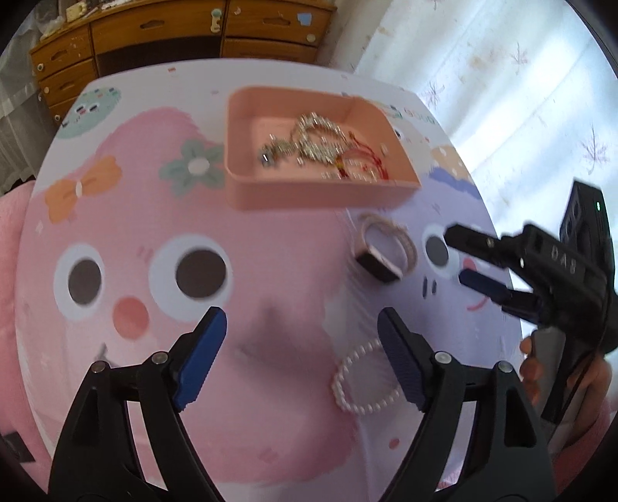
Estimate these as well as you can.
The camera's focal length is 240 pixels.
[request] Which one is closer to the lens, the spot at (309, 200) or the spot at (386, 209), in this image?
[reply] The spot at (309, 200)
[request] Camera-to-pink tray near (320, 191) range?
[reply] 0.211 meters
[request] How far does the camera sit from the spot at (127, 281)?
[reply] 0.166 meters
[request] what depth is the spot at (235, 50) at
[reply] 0.650 meters
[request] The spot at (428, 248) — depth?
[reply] 0.271 meters
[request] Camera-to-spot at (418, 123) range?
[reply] 0.395 meters
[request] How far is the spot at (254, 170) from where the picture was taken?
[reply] 0.241 meters
